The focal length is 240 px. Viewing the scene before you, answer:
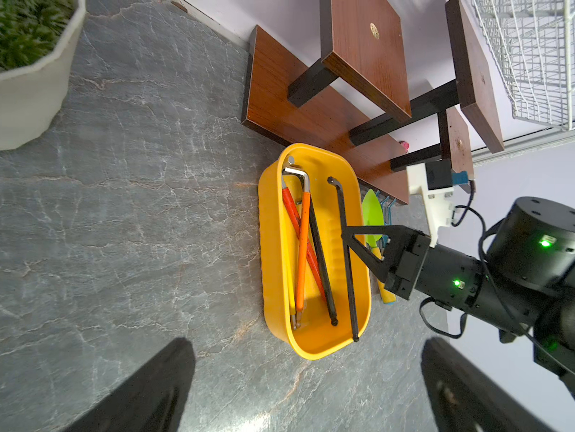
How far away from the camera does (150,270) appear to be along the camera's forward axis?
245mm

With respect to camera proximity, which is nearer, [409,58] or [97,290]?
[97,290]

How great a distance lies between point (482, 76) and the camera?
310 mm

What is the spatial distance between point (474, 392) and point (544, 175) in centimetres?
84.8

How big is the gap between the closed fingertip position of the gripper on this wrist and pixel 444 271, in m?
0.196

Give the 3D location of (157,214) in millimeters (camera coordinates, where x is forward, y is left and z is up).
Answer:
(255, 131, 2)

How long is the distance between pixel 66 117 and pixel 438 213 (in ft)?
1.206

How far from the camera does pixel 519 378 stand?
580mm

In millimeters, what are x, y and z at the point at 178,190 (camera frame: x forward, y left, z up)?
(271, 117, 26)

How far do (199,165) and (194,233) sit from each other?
74 millimetres

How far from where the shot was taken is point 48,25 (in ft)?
0.444

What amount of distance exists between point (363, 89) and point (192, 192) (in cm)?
21.5

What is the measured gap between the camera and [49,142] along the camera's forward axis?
214mm

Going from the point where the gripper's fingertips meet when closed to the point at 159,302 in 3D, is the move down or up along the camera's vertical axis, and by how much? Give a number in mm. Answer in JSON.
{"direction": "down", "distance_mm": 29}

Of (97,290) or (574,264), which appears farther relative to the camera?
(97,290)

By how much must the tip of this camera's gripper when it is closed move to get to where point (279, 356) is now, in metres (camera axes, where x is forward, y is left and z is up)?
(0.224, 0.016, -0.123)

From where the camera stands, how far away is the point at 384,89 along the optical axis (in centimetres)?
26.3

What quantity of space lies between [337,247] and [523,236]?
0.241 m

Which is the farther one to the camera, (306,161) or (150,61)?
(306,161)

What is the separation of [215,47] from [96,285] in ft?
0.955

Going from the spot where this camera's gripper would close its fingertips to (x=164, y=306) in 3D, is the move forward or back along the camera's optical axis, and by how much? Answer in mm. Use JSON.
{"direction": "forward", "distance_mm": 153}

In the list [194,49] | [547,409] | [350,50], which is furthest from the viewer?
[547,409]

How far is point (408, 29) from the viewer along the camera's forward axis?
1.175 feet

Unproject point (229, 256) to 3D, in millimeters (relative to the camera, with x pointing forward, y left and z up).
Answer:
(297, 69, -46)

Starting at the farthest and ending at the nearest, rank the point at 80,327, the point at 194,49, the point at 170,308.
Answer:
the point at 194,49, the point at 170,308, the point at 80,327

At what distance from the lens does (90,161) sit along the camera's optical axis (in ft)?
0.751

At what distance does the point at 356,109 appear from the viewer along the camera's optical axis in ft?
1.630
